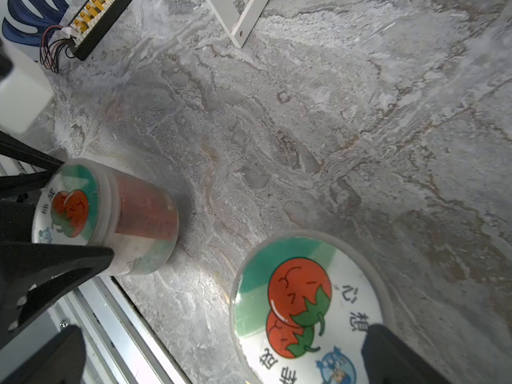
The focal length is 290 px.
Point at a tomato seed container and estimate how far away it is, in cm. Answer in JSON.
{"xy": [98, 205], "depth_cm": 20.6}
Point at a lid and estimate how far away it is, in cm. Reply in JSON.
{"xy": [308, 303], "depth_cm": 14.9}
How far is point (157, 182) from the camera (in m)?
0.33
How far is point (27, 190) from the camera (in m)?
0.23
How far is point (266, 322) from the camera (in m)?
0.16
